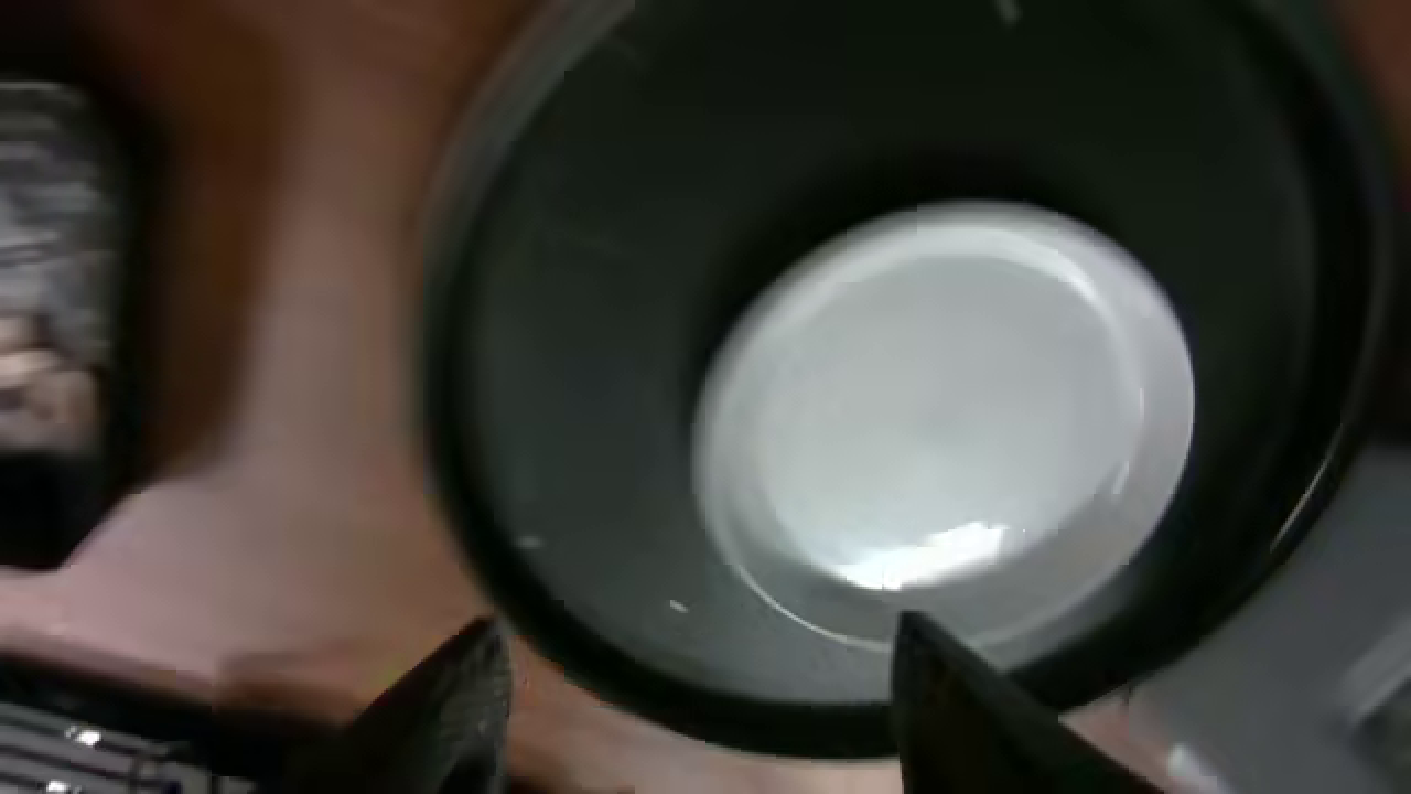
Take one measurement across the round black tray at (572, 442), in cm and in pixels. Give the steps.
Physical size ≈ 34.8 cm
Edge pixels: (428, 379), (1361, 379)
Size in pixels = 1361 - 428 = 933 px
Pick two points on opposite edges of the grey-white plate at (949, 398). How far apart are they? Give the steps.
Physical size ≈ 19.6 cm
Edge pixels: (698, 412), (1191, 436)
Size in pixels = sqrt((1191 - 698)^2 + (436 - 412)^2) = 494 px
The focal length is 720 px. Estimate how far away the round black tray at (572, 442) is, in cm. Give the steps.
Distance from the camera = focal length * physical size / size in pixels = 720 * 34.8 / 933 = 26.9 cm
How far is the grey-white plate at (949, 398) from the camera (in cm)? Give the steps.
Distance from the camera = focal length * physical size / size in pixels = 720 * 19.6 / 494 = 28.6 cm
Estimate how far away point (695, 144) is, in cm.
23.8
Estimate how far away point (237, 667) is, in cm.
34.1
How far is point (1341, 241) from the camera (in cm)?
24.8
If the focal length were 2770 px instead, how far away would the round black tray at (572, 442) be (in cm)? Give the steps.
Distance from the camera = focal length * physical size / size in pixels = 2770 * 34.8 / 933 = 103.3 cm
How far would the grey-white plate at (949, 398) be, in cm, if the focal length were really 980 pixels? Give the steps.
Distance from the camera = focal length * physical size / size in pixels = 980 * 19.6 / 494 = 38.9 cm
